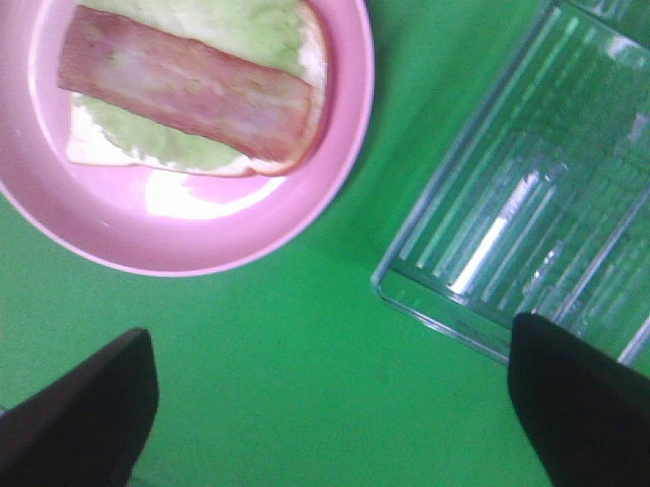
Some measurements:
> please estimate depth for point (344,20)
The distance from the camera to point (344,20) is 10 inches.
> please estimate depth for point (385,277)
The distance from the camera to point (385,277) is 12 inches.
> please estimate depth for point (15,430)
The distance from the camera to point (15,430) is 3 inches.
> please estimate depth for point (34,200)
The distance from the camera to point (34,200) is 11 inches.
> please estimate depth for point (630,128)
The distance from the camera to point (630,128) is 11 inches.
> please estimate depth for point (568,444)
The distance from the camera to point (568,444) is 4 inches.
